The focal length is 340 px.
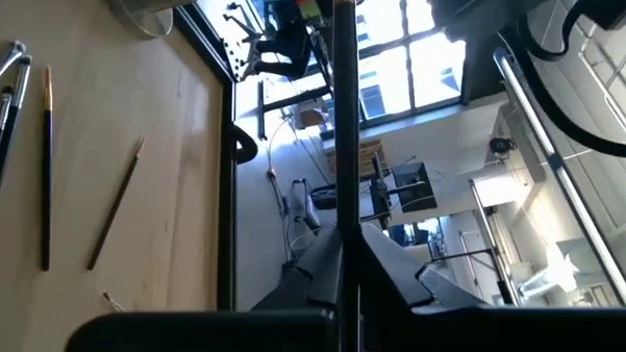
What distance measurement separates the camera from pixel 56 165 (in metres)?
0.28

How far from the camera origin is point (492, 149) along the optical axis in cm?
496.6

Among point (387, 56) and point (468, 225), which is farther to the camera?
point (468, 225)

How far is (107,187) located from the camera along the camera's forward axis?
12.72 inches

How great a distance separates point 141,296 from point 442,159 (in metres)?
5.66

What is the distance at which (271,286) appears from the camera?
265.7 cm

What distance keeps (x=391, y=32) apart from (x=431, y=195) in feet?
6.84

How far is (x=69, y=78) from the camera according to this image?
1.021 ft

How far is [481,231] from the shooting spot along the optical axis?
4993mm

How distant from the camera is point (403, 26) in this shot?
402.4 cm

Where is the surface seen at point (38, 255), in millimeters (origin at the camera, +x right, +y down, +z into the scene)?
(-200, 58, 248)

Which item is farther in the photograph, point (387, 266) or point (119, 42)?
point (119, 42)

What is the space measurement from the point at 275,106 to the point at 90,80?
315.4 cm

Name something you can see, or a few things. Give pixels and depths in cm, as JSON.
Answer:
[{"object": "thin dark brush", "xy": [344, 115], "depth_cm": 9.8}]

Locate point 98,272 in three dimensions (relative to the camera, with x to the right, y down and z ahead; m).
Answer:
(-0.184, 0.083, 0.292)

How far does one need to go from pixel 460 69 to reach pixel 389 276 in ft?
16.75

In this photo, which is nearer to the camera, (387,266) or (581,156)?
(387,266)

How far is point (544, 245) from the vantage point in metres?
4.45
